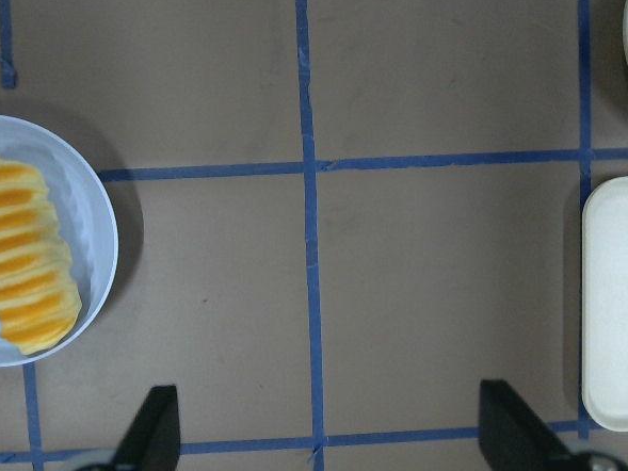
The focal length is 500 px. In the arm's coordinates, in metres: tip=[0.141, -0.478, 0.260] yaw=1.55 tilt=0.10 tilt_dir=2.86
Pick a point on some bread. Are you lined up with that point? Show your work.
Bread: pixel (11, 221)
Where the gripper would land: (296, 279)
Gap right in the image ~ -0.215 m
Gap up in the image ~ 0.056 m
Image right, in the arm's axes = (cos(yaw), sin(yaw)) = (cos(1.55), sin(1.55)) = (0.021, 1.000)
Image up, in the arm's axes = (-sin(yaw), cos(yaw)) = (-1.000, 0.021)
Move = gap right * image right + gap up * image up = -0.215 * (0.021, 1.000) + 0.056 * (-1.000, 0.021) = (-0.061, -0.214) m
Target = tip + move = (0.141, -0.478) + (-0.061, -0.214) = (0.080, -0.692) m
Distance to move = sqrt((-0.061)**2 + (-0.214)**2) = 0.223 m
Lined up (within 0.02 m)? 0.223 >= 0.02, so no
